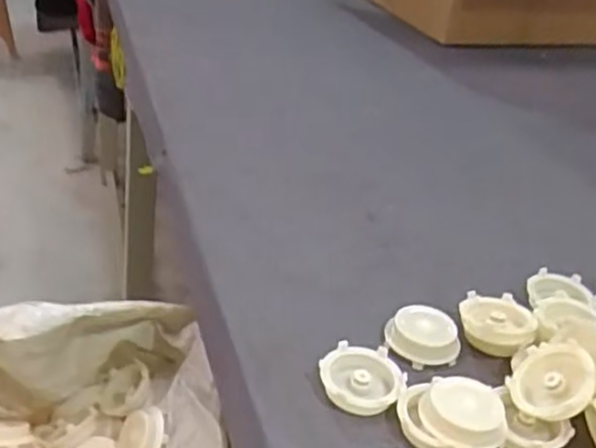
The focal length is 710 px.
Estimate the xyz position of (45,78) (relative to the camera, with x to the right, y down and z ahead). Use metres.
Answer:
(-0.926, -0.533, 2.607)

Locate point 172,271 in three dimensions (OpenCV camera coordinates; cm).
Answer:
(-32.1, 12.0, 181.6)

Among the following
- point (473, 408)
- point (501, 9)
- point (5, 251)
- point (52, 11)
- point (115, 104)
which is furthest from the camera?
point (52, 11)

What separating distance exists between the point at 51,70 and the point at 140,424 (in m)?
2.325

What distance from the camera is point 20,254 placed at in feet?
5.976

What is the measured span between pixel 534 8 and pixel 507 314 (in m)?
0.927

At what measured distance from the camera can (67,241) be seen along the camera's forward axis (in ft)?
6.093

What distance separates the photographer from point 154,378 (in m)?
0.718

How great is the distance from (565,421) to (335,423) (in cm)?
15.4

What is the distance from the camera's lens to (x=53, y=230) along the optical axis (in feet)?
6.178

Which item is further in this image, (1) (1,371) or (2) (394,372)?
(1) (1,371)

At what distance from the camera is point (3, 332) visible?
1.980 ft

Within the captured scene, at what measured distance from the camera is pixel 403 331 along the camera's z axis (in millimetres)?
547

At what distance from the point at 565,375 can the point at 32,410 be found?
1.586ft

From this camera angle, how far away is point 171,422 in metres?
0.638

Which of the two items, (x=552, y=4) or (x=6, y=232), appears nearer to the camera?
(x=552, y=4)

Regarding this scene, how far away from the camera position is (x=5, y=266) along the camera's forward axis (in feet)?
5.853

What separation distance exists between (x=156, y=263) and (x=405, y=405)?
4.630ft

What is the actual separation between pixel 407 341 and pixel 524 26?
39.95 inches

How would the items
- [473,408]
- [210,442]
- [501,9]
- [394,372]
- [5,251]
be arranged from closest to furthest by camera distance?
1. [473,408]
2. [394,372]
3. [210,442]
4. [501,9]
5. [5,251]

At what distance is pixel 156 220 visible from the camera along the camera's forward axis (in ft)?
5.923

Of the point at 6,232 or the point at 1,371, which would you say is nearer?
the point at 1,371

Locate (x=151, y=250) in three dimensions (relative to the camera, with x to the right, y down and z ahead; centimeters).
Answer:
(-37.6, 6.7, 183.2)
